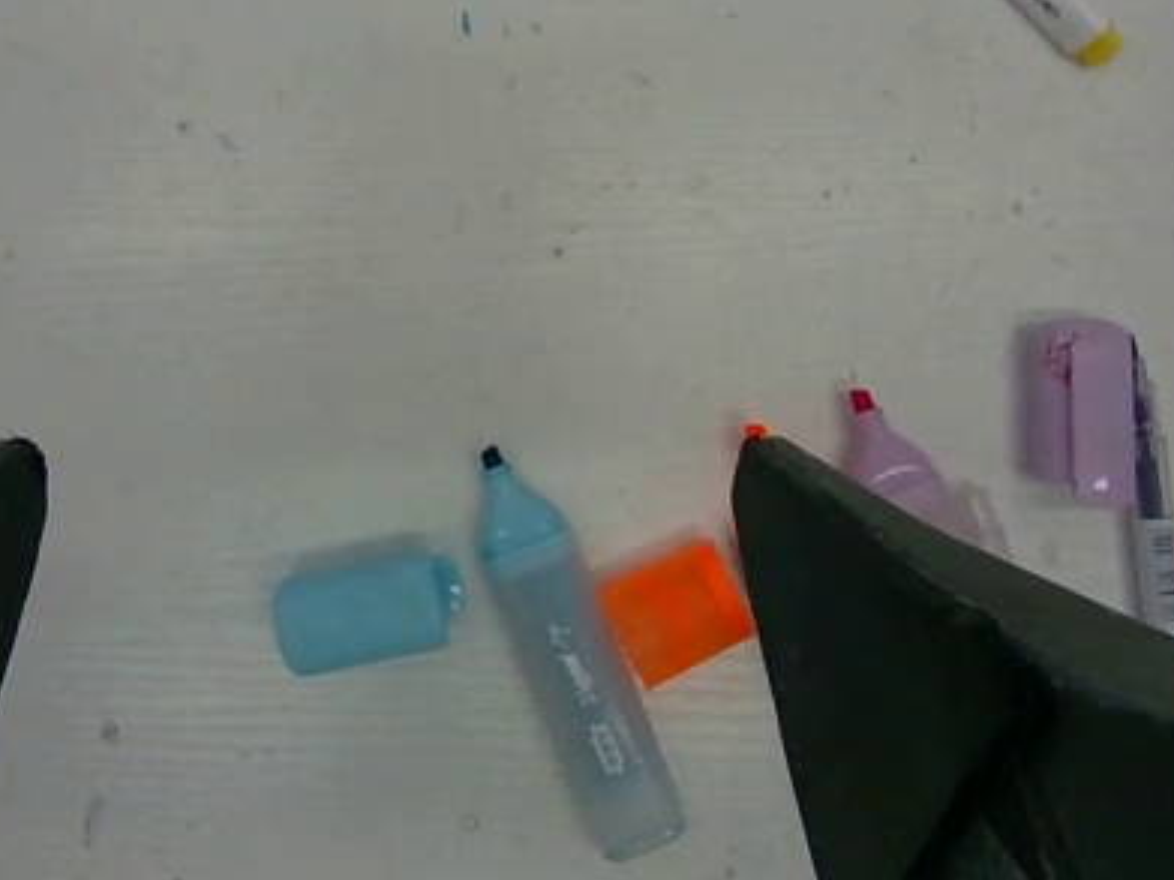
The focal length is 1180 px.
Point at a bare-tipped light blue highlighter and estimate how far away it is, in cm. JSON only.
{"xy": [587, 695], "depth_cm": 27.7}
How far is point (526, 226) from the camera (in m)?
0.299
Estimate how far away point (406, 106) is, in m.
0.301
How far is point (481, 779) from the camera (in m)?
0.289
